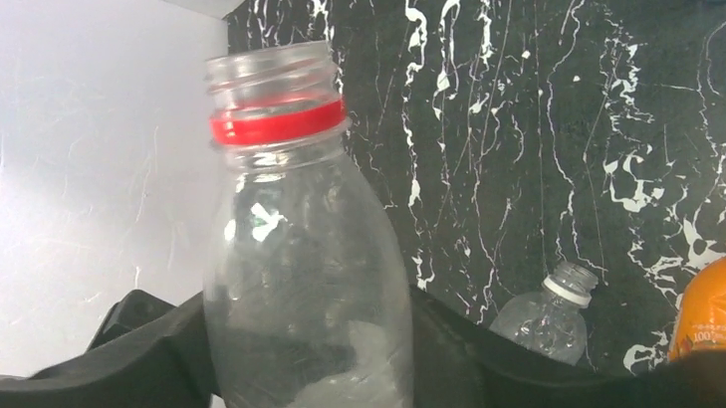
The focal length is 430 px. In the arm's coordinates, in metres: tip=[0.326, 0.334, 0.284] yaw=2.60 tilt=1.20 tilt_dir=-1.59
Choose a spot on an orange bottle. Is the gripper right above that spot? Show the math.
Orange bottle: pixel (708, 319)
Going straight down, the gripper lands at: (581, 278)
Gap right in the image: about 0.067 m
Gap up in the image: about -0.020 m
Image right, in the arm's axes = (cos(yaw), sin(yaw)) = (cos(2.60), sin(2.60)) = (-0.857, 0.516)
Image up, in the arm's axes = (-sin(yaw), cos(yaw)) = (-0.516, -0.857)
Move = gap right * image right + gap up * image up = 0.067 * (-0.857, 0.516) + (-0.020) * (-0.516, -0.857) = (-0.047, 0.052) m
New position = tip + move = (0.326, 0.334) + (-0.047, 0.052) = (0.279, 0.386) m
Distance to move = sqrt((-0.047)^2 + 0.052^2) = 0.070 m
Lined up (within 0.02 m)? 0.070 >= 0.02, so no
